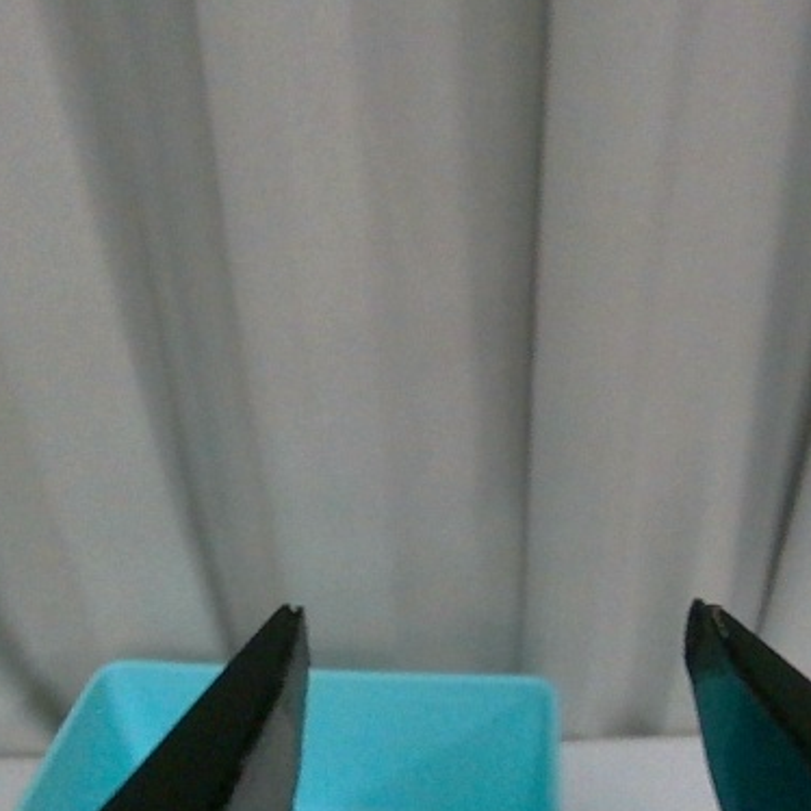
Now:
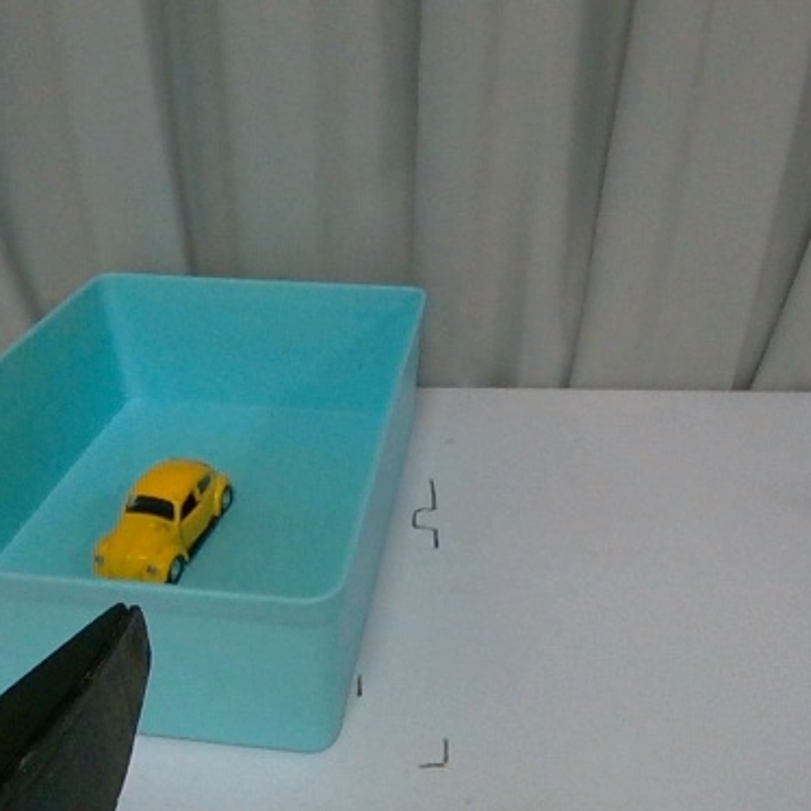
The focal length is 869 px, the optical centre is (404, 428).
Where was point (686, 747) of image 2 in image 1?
out of view
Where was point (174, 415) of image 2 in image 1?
hidden
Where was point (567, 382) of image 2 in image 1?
hidden
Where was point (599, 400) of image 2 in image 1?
hidden
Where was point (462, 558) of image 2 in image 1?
out of view
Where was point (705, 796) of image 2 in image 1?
out of view
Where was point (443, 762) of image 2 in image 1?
out of view
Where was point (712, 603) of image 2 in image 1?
out of view
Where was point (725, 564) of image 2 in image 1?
out of view
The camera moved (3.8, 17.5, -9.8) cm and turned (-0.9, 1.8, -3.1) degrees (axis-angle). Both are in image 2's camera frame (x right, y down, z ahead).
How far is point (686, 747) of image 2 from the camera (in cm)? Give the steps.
Same point in image 1: out of view, so can't triangulate
Estimated depth ≈ 39.9 cm
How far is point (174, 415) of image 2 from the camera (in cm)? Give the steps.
Same point in image 1: hidden, so can't triangulate
Estimated depth ≈ 62.7 cm
